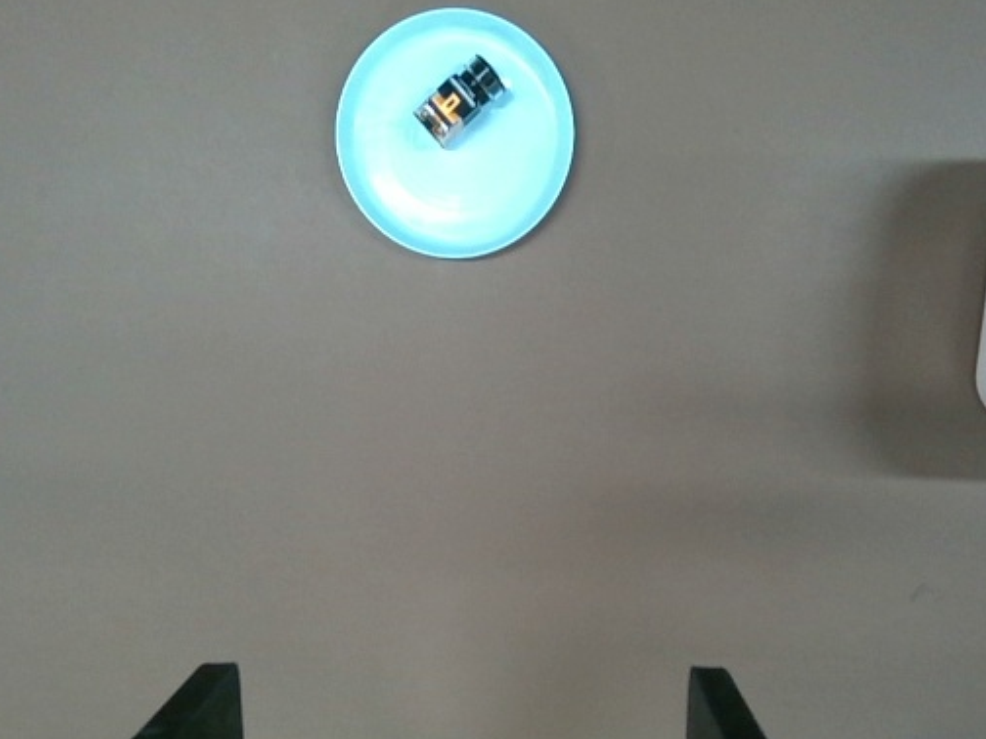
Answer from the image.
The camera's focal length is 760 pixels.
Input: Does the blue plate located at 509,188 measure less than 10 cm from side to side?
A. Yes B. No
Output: B
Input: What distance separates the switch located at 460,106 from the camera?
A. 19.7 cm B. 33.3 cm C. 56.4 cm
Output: C
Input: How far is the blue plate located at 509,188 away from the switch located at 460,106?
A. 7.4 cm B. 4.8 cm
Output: A
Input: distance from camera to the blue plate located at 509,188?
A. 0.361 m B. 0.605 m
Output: B
